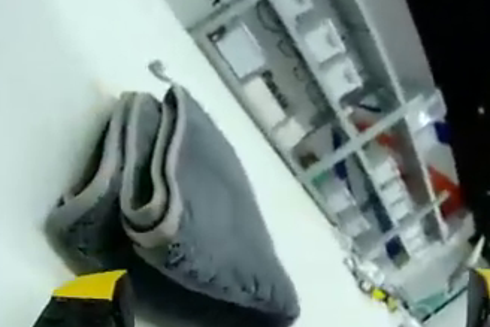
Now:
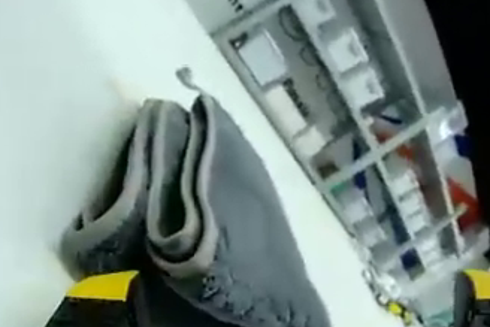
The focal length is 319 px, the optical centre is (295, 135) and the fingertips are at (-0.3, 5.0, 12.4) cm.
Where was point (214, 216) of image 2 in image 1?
[179, 192]
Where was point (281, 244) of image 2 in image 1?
[247, 222]
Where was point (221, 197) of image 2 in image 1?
[189, 179]
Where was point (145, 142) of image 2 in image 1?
[119, 131]
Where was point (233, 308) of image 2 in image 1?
[198, 275]
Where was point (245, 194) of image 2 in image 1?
[213, 177]
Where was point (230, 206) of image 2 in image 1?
[198, 187]
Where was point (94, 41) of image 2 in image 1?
[73, 40]
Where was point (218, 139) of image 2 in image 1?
[187, 126]
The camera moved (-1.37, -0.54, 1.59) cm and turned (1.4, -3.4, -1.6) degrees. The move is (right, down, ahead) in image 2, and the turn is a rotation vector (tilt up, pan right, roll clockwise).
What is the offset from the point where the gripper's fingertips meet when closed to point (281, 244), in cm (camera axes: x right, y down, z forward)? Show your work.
Match in image 1: (247, 222)
Lens distortion: too large to triangulate
Estimated depth ~ 22.3 cm
Right of the camera ~ -1.0 cm
Down from the camera ~ 7.9 cm
From the fingertips = (right, down, depth) - fingertips = (-1.0, 7.9, 22.3) - (-0.3, 5.0, 12.4) = (-0.7, 2.9, 9.9) cm
Would closing now pinch that exact spot? no
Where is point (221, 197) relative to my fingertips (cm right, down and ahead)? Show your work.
Match in image 1: (189, 179)
Lens distortion: small
With the camera's turn undone = (189, 179) rotated by (-1.4, 3.4, 1.6) degrees = (208, 183)
Parallax in y = 183 - 197 = -14 px
Pixels from centre = 183 - 135 = 48 px
Depth = (focal length * move down - pixels from centre * move ahead) / parallax = (319 * (-0.54) - 48 * 1.59) / (-14) = (-172.26 - 76.32) / (-14) = -248.58 / (-14) = 17.8 cm
Right of the camera ~ -4.2 cm
Down from the camera ~ 3.6 cm
From the fingertips = (right, down, depth) - fingertips = (-4.2, 3.6, 17.8) - (-0.3, 5.0, 12.4) = (-3.9, -1.4, 5.4) cm
Would closing now pinch that exact spot? no
